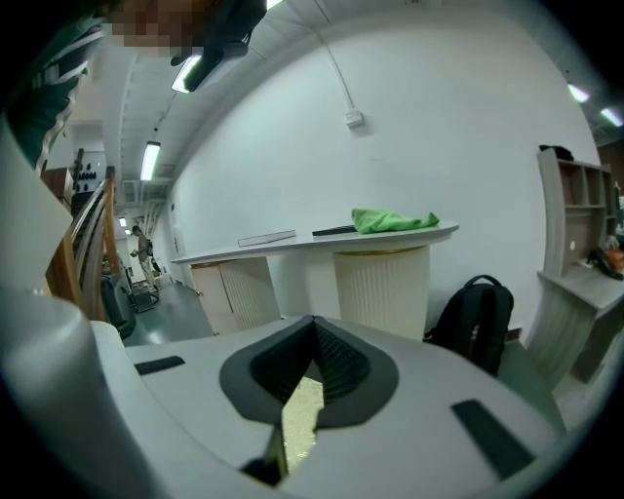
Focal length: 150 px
By my estimate, the green rag seen at [392, 221] is 0.250 meters from the camera.
The z-distance from the camera to pixel [394, 315] is 0.311 meters.
The depth of pixel [206, 167] is 1.339 meters.
